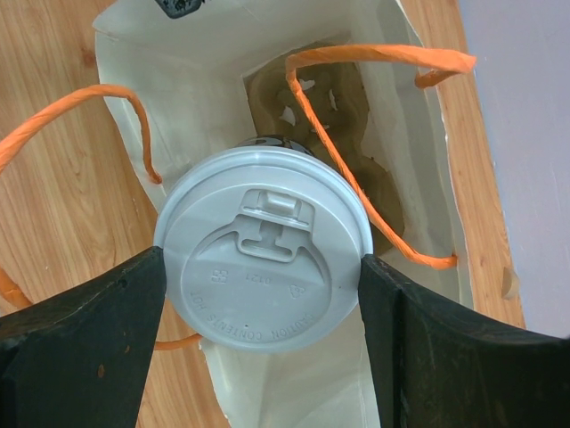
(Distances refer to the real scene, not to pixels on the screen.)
Prompt: Kindly provide the distance between the spot at [403, 406] and the spot at [286, 261].
Response: The actual distance between the spot at [403, 406] and the spot at [286, 261] is close to 61 mm.

Prompt: What is the distance between the camera and the spot at [149, 349]?
Response: Measured from the camera, the spot at [149, 349] is 127 mm away.

Prompt: Work out how far the spot at [289, 300] is from the camera's viewpoint.
Response: In camera coordinates, the spot at [289, 300] has a depth of 146 mm.

Prompt: Where along the depth axis is the spot at [36, 369], counting from the camera?
Response: The spot at [36, 369] has a depth from the camera of 69 mm.

Prompt: Pick the farther one: the spot at [510, 207] or the spot at [355, 253].
Response: For the spot at [510, 207] versus the spot at [355, 253], the deeper object is the spot at [510, 207].

Prompt: Based on this photo, what's the distance between the spot at [355, 253] and the spot at [289, 300]?
Response: From the spot at [355, 253] to the spot at [289, 300] it is 31 mm.

